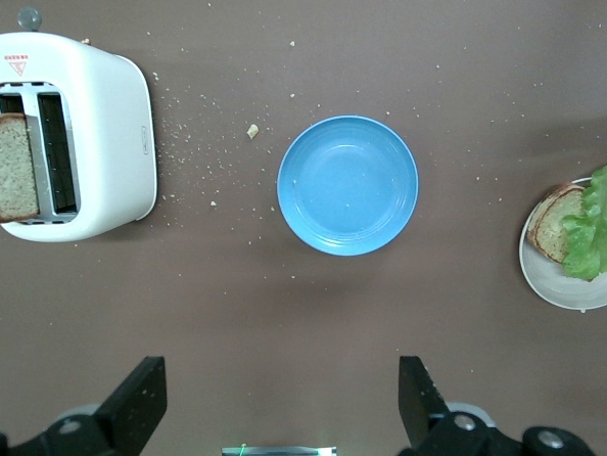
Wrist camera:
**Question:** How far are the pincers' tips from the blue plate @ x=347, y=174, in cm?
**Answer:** 42.9 cm

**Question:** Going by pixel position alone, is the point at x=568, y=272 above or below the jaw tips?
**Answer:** above

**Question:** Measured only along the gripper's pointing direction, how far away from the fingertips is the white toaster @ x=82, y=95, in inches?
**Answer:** 10.3 in

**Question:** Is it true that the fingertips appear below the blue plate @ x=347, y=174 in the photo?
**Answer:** yes

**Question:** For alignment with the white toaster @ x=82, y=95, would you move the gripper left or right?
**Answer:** left

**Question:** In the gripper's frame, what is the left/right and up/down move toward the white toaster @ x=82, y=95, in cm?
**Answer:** 22.7 cm left and 16.5 cm up

